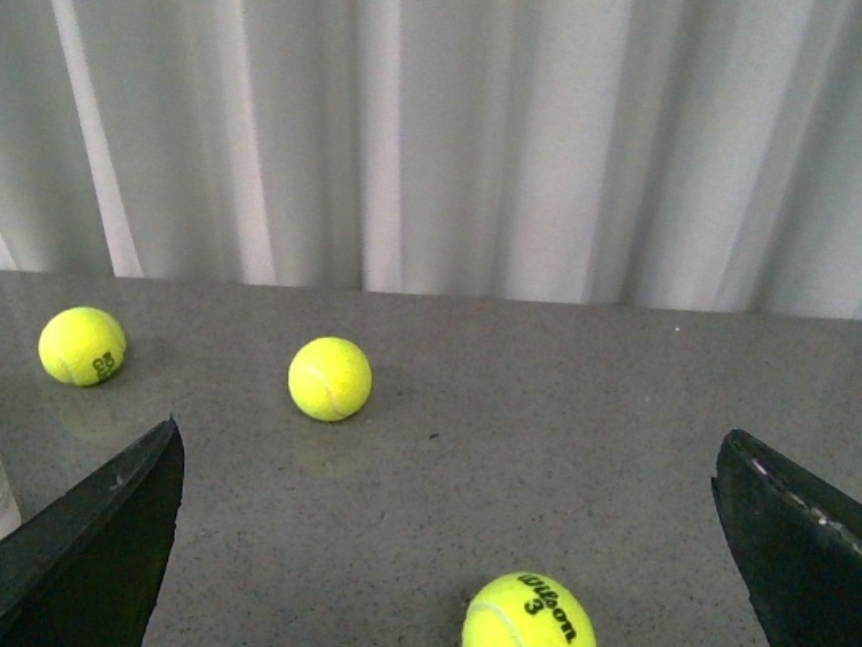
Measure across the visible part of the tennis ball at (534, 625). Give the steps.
True size ~ 6.4 cm
Edge pixels: (463, 625), (590, 625)
Size in the image = 590 - 463 = 127 px
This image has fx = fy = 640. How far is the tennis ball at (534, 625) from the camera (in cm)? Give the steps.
Depth = focal length * true size / size in the image = 640 * 6.4 / 127 = 32.3 cm
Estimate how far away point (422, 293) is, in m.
0.726
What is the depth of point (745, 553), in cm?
9.1
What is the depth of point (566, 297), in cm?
71.7
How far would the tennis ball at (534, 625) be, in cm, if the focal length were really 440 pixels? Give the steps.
Depth = focal length * true size / size in the image = 440 * 6.4 / 127 = 22.2 cm
